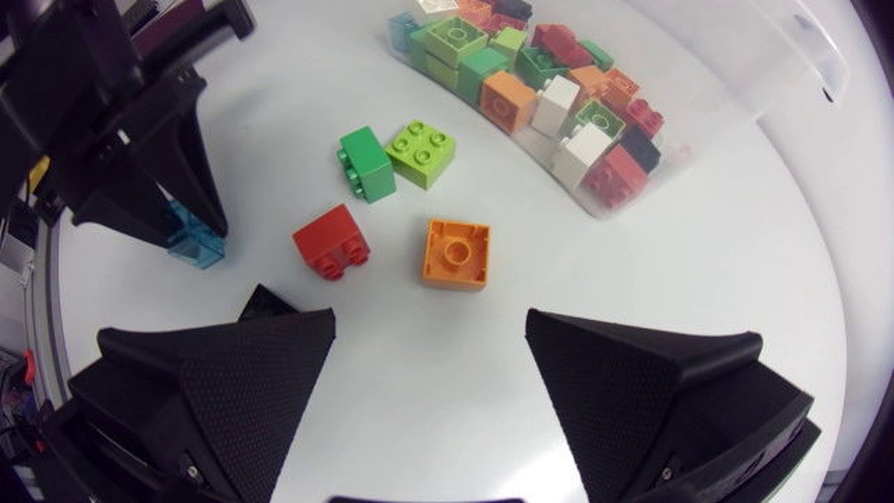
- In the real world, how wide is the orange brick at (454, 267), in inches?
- I'd estimate 1.2 inches.
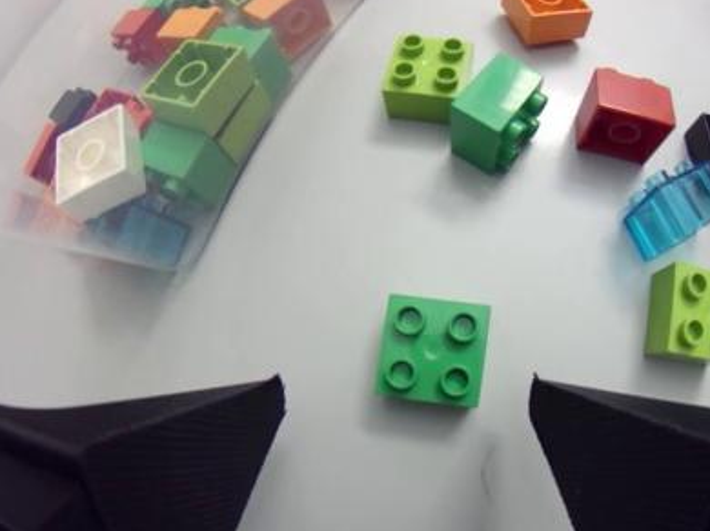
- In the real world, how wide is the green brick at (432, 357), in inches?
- I'd estimate 1.2 inches.
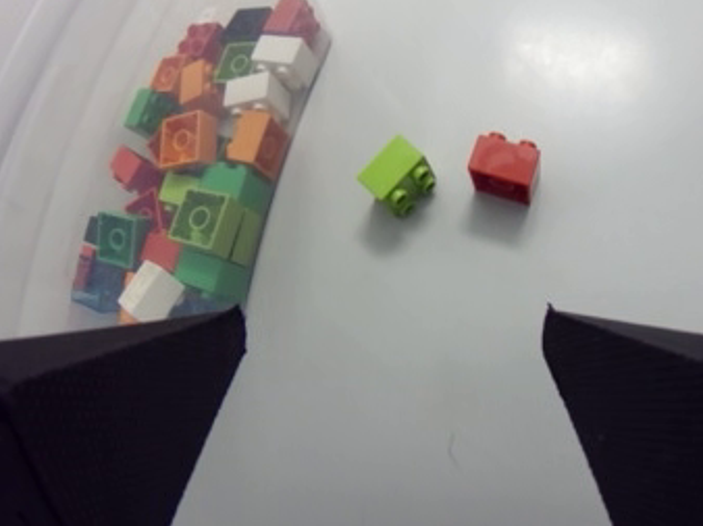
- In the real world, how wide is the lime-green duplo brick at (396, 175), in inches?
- I'd estimate 1.2 inches.
